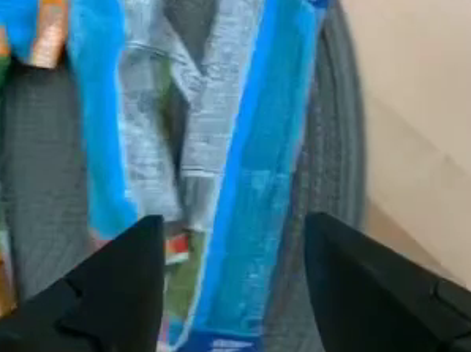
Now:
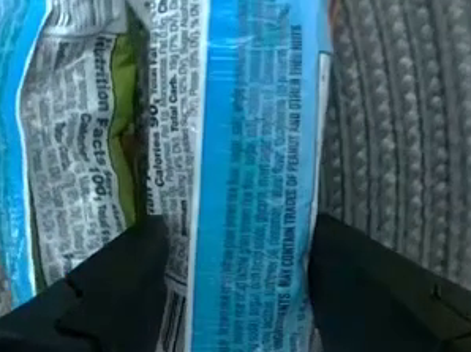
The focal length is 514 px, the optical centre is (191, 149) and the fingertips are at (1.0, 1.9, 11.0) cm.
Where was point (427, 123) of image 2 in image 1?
[327, 144]
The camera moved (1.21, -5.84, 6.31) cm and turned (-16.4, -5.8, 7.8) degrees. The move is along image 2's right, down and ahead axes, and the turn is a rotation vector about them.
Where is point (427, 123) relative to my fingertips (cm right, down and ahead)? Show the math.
Match in image 1: (327, 144)
Lens distortion: small
Corrected for the turn = (327, 144) rotated by (16.4, 5.8, -7.8) degrees = (381, -35)
Shift in y = -35 - 123 = -158 px
Pixels from centre = -35 - 149 = -184 px
Depth = (focal length × move down - pixels from centre × move ahead) / shift = (514 × (-5.84) - (-184) × 6.31) / (-158) = (-3001.76 - (-1161.04)) / (-158) = -1840.72 / (-158) = 11.7 cm
Right of the camera = (x - centre x) × depth / focal length = (427 - 191) × 11.7 / 514 = 5.4 cm
Down from the camera = (y - centre y) × depth / focal length = (123 - 149) × 11.7 / 514 = -0.6 cm
From the fingertips = (right, down, depth) - fingertips = (5.4, -0.6, 11.7) - (1.0, 1.9, 11.0) = (4.4, -2.5, 0.7) cm
Would closing now pinch that exact spot? no
